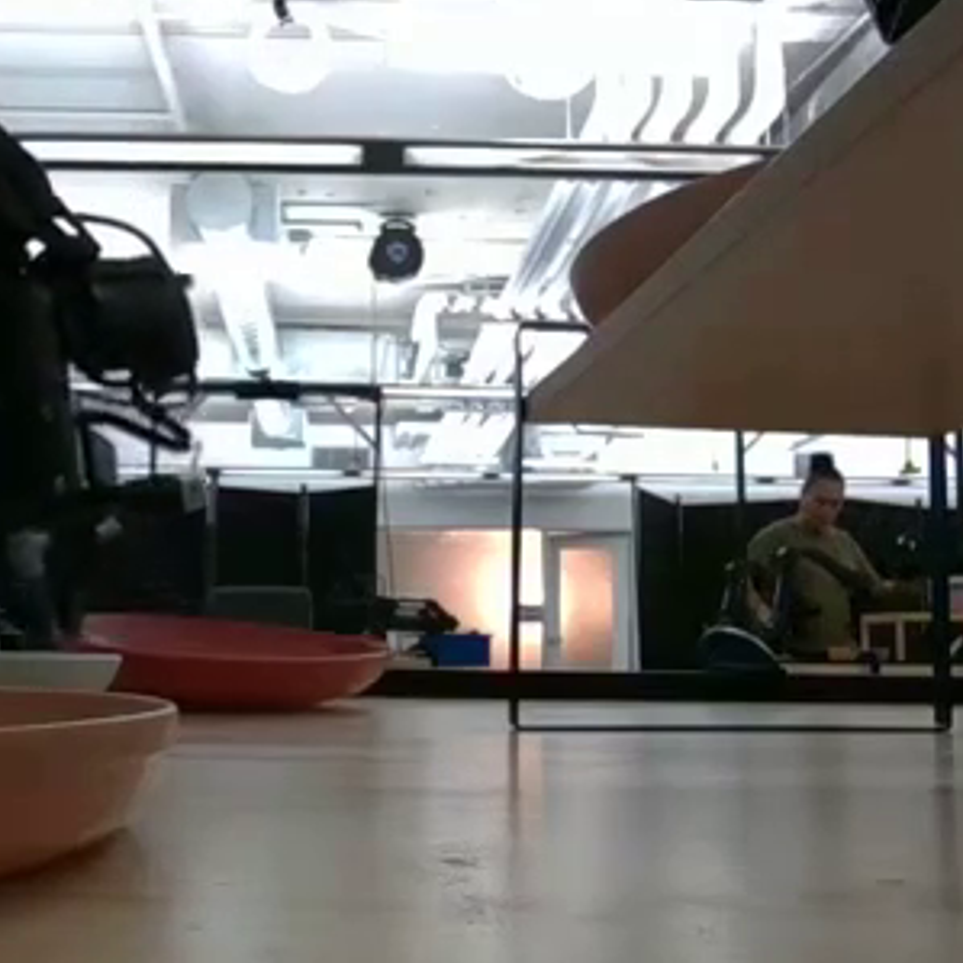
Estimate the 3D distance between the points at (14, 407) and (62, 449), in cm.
3.4
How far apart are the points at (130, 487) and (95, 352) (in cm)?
9.6
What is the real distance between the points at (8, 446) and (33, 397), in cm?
2.9
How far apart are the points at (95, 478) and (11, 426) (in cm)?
6.3
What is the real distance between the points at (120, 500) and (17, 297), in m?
0.12
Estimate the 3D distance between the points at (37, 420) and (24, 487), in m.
0.04
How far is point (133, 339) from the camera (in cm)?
59.7
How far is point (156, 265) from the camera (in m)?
0.63
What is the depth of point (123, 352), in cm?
59.9
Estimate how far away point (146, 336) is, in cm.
60.2
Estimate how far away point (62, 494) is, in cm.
57.1
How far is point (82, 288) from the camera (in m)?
0.59
